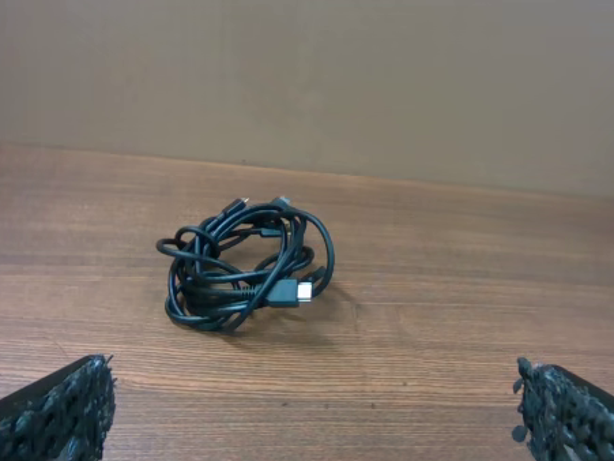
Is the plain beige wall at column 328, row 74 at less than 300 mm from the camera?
no
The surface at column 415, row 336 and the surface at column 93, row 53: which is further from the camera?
the surface at column 93, row 53
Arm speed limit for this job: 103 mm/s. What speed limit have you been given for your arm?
My arm speed limit for this job is 103 mm/s.
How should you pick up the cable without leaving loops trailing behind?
Close the gripper around several of the bundled strands together and lift slowly so that loose loops don't snag.
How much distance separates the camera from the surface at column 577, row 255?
496 mm
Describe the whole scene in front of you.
A dark cable lies in a loose, tangled bundle on a brown wooden surface. Behind it is a plain beige wall, and the dark textured tips of my gripper show at the two lower corners of the view.
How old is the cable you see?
I can't tell from a photo.
